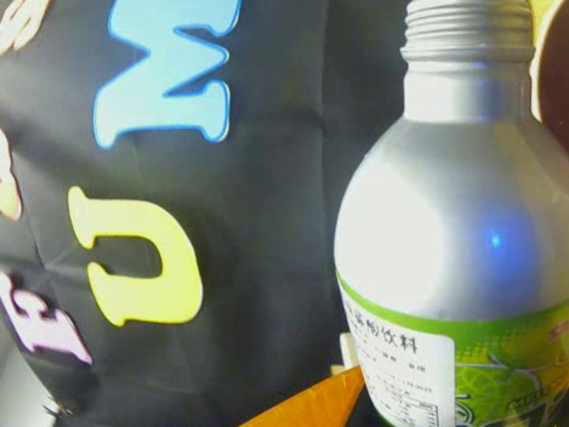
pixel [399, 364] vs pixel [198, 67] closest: pixel [399, 364]
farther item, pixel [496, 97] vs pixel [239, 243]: pixel [239, 243]
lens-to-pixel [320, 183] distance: 69.0cm
